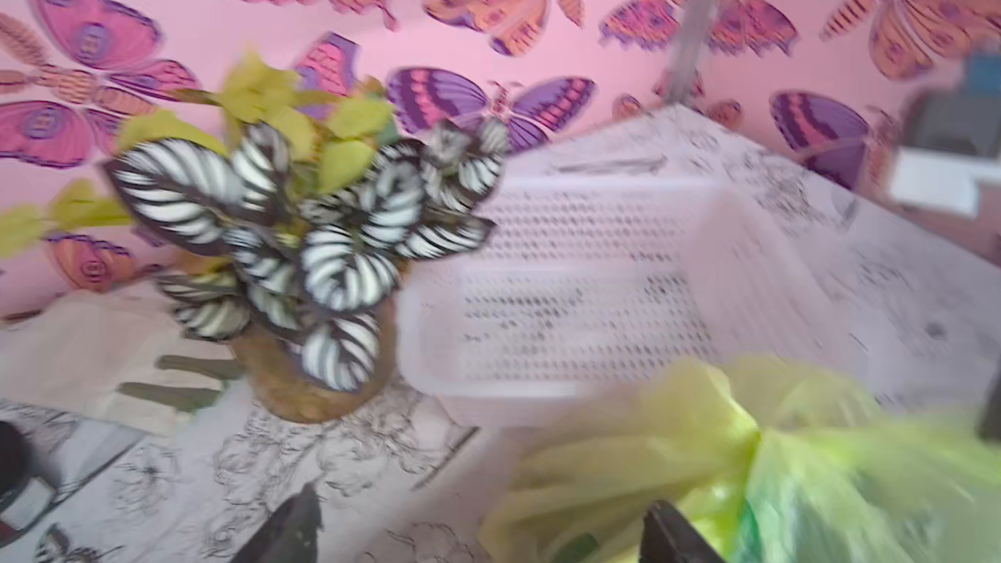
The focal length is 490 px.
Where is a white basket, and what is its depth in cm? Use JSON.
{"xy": [619, 276], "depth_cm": 57.3}
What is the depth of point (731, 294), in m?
0.515
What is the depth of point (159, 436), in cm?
43.3
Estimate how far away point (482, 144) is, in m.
0.360
